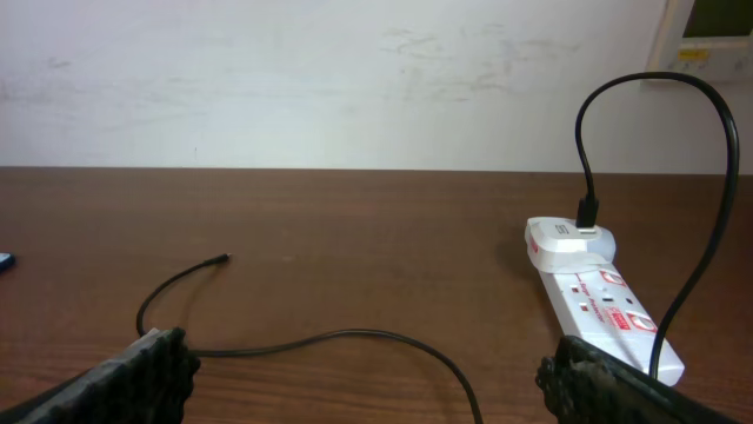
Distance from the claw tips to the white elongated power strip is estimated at 28 centimeters.
